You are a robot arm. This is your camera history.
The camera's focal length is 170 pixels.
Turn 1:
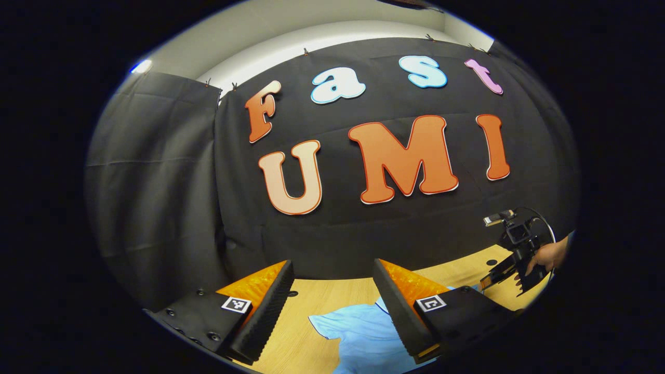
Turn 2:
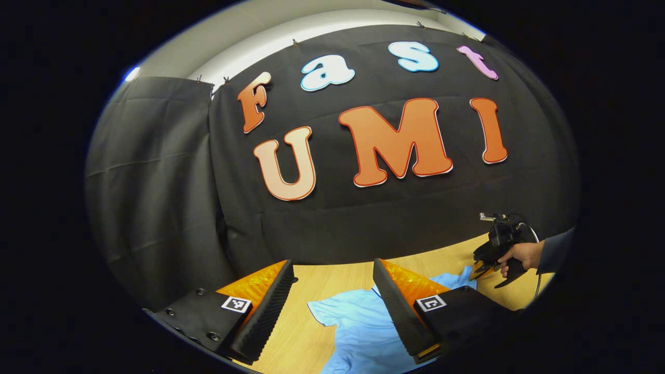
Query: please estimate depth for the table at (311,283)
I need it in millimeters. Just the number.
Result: 581
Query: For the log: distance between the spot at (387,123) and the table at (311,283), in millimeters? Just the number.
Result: 759
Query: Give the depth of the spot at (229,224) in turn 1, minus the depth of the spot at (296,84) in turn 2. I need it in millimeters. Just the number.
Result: 116
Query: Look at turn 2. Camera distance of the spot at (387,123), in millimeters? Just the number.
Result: 529
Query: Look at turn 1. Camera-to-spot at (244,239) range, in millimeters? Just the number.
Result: 729
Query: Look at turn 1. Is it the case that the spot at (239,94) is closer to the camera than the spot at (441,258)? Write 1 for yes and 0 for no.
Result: 0
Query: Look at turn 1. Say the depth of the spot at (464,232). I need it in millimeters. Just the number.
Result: 510
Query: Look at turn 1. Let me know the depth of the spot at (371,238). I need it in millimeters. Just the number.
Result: 615
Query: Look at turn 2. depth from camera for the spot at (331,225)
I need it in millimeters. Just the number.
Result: 674
